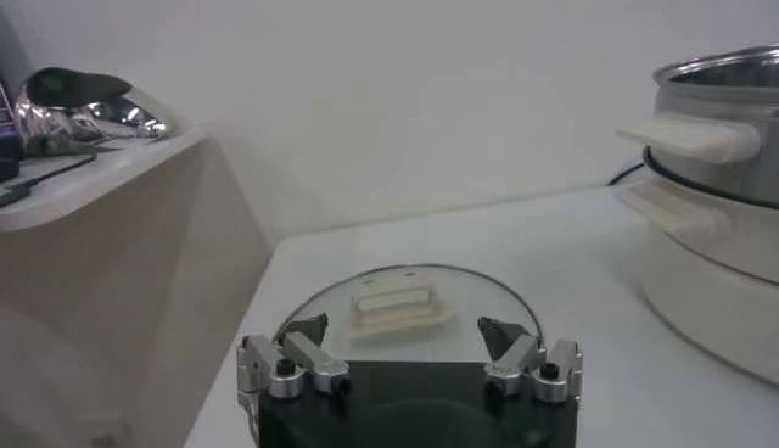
Let me know the depth of the handle near (685, 218). Reply in plain English.
Close to 11.7 inches.
what's the real distance the lid near (404, 313) to the handle near (685, 218)
Reply in plain English.
Around 9.9 inches, point to point.
How long is the handle near (685, 218), measured along its longest visible side? Reply in plain English.
I'd say 3.2 inches.
